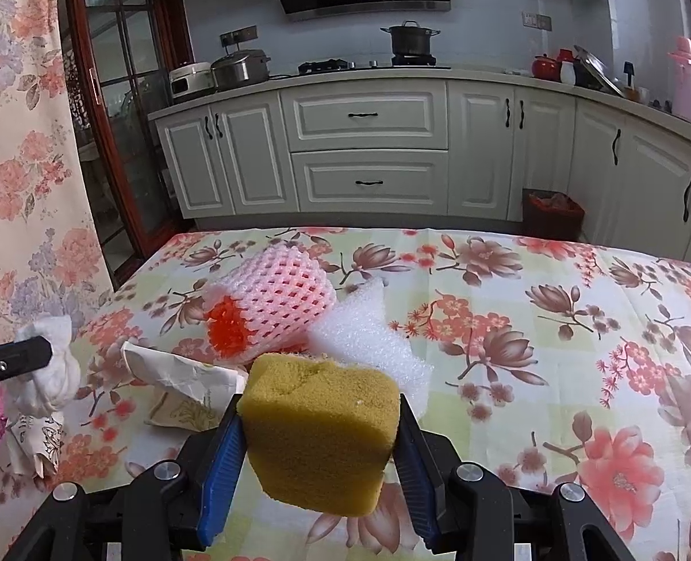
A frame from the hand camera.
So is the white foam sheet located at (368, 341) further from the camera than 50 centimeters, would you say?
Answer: No
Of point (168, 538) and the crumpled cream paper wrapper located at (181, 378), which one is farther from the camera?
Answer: The crumpled cream paper wrapper located at (181, 378)
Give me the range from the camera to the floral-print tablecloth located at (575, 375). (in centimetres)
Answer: 22.5 centimeters
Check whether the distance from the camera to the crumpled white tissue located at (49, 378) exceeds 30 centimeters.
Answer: No
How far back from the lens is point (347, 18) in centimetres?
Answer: 160.5 centimeters
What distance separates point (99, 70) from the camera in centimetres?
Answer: 135.6 centimeters
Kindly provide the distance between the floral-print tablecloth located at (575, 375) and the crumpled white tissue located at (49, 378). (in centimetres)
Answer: 36.8 centimeters
